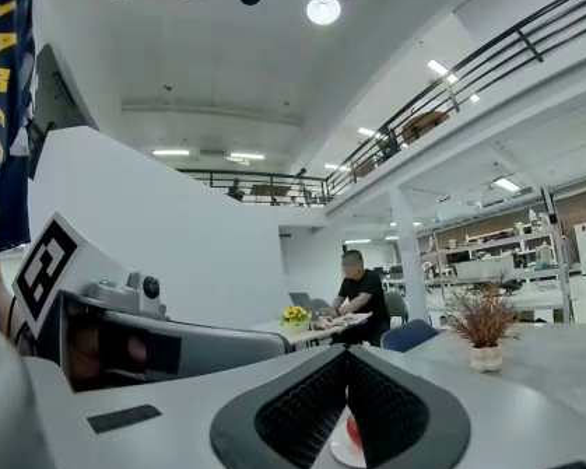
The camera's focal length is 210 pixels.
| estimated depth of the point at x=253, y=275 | 3.04 m |
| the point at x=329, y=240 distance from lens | 5.70 m |
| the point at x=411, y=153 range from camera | 2.70 m |
